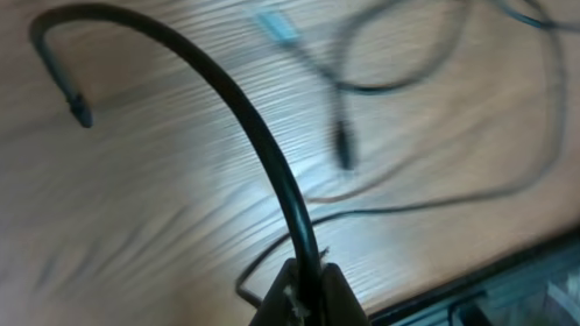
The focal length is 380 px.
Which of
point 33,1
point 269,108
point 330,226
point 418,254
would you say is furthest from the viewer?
point 418,254

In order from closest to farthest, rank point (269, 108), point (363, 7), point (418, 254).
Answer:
1. point (363, 7)
2. point (269, 108)
3. point (418, 254)

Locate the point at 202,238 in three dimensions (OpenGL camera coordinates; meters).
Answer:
(-0.066, -0.057, -0.297)

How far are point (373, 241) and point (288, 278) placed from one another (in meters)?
0.271

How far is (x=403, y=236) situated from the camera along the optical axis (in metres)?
0.342

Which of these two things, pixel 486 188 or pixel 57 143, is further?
pixel 486 188

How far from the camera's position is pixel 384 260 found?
1.160 feet

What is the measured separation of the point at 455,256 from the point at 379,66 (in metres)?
0.227

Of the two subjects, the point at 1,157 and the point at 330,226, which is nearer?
the point at 1,157

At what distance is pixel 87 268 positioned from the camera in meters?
0.292

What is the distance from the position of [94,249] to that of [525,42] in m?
0.349

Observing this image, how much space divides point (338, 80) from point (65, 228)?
21.1cm

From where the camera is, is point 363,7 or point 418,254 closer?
point 363,7

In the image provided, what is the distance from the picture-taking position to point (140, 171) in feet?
0.849

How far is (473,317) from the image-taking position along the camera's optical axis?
0.395 m

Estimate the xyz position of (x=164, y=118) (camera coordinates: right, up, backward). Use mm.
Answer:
(-78, 28, -242)

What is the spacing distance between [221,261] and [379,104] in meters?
0.176

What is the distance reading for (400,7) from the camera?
0.762 ft

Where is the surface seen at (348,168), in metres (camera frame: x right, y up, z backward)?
(0.046, -0.004, -0.290)

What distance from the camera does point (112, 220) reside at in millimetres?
274

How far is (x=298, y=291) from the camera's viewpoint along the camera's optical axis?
7.8 centimetres

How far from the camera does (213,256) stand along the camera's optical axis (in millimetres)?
309

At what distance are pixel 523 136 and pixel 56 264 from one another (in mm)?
379
